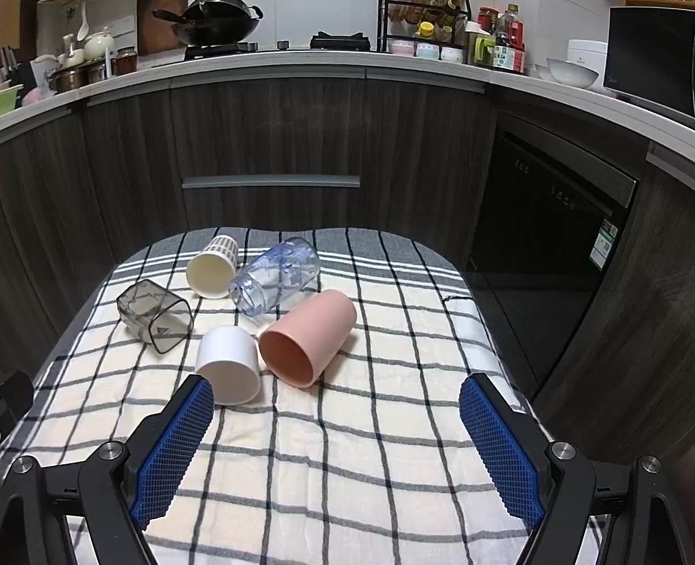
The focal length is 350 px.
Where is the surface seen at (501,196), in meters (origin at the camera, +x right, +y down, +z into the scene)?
(0.455, -0.252, 0.933)

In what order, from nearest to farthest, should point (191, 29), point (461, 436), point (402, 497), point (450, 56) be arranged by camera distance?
point (402, 497) → point (461, 436) → point (191, 29) → point (450, 56)

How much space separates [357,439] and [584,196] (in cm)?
59.9

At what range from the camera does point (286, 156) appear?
3.364 ft

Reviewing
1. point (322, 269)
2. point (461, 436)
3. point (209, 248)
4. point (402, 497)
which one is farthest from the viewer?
point (322, 269)

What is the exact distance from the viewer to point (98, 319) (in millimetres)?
427

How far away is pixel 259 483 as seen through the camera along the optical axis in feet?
0.892

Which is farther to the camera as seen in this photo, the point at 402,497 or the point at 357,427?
the point at 357,427

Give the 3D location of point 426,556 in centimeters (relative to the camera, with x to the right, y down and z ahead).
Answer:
(6.9, 22.8, 22.0)

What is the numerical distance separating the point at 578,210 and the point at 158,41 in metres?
1.765

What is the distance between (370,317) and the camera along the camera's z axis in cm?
47.2

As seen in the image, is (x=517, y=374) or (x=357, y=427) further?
(x=517, y=374)

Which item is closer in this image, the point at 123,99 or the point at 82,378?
the point at 82,378

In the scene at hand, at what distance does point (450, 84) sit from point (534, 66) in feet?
1.096

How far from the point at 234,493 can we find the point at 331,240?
0.465 meters

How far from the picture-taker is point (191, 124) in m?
0.941

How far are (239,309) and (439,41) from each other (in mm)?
1245

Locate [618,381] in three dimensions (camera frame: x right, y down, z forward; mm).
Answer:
(469, 169, 449)

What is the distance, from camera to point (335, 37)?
3.281ft

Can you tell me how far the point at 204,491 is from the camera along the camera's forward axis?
0.844 feet

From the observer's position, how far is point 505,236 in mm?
924

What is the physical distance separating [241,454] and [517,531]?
27.3 cm

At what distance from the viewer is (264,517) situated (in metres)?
0.245
